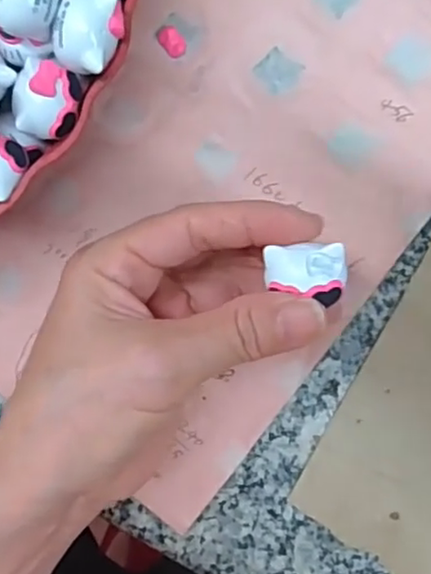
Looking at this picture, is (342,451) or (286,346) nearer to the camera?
(286,346)

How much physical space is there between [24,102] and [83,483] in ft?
0.420

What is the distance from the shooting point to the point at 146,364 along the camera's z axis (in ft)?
0.620

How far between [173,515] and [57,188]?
145 millimetres

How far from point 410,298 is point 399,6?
0.119 metres

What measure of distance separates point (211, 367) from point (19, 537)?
8.3 cm

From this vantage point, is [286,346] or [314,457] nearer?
[286,346]

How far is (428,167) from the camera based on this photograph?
0.876 feet

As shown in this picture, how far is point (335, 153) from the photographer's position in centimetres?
26.8

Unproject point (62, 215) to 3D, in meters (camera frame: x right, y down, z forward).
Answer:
(-0.064, -0.030, 0.265)

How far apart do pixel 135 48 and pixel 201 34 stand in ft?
0.091

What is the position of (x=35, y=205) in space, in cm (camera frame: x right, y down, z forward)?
(-7.6, -3.4, 26.4)

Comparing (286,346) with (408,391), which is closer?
(286,346)

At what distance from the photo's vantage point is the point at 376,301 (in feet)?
0.879

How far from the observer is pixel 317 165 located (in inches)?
10.54

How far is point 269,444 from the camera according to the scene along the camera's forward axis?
266 mm

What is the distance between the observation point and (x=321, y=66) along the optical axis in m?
0.269

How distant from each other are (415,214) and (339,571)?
15.2 centimetres

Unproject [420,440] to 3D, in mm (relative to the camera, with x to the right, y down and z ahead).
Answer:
(84, 64, 266)

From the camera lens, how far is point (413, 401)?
10.50 inches

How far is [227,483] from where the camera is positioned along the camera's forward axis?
0.265 m
